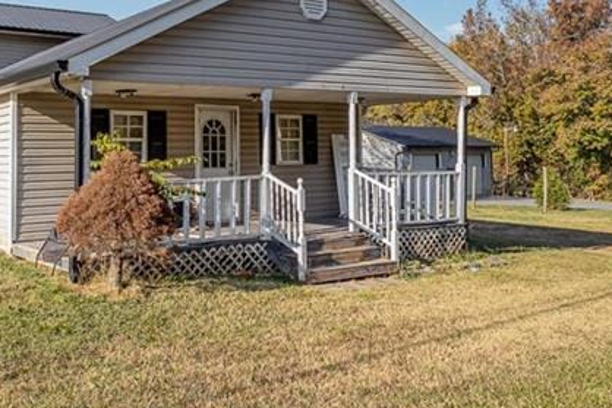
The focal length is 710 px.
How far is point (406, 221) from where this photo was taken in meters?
12.2

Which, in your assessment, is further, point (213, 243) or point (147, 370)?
point (213, 243)

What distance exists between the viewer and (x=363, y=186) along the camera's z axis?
1161 centimetres

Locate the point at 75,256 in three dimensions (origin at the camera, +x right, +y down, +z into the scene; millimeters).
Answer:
(-2777, 631, 8251)

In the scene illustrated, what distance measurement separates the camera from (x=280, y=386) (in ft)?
17.6

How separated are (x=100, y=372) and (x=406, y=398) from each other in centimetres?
225

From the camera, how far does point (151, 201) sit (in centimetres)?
792

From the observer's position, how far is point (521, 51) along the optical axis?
4138 cm

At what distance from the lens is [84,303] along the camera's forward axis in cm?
750

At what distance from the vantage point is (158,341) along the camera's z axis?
6352 millimetres

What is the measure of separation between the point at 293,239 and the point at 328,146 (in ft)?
15.5

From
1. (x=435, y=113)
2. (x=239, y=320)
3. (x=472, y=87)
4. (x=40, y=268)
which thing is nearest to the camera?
(x=239, y=320)

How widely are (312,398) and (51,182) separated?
7069 mm

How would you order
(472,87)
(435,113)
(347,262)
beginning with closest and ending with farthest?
(347,262)
(472,87)
(435,113)

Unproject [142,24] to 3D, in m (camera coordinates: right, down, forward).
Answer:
(-2.16, -2.38, 8.93)

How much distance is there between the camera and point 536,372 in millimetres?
6060

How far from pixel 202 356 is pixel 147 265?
2.78m

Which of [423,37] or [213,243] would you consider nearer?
[213,243]

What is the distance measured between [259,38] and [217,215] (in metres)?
2.86

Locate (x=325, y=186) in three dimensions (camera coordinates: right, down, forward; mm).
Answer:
(312, -391, 14382)

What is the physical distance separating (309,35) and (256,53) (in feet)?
3.61

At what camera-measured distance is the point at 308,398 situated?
202 inches

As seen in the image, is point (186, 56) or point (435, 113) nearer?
point (186, 56)
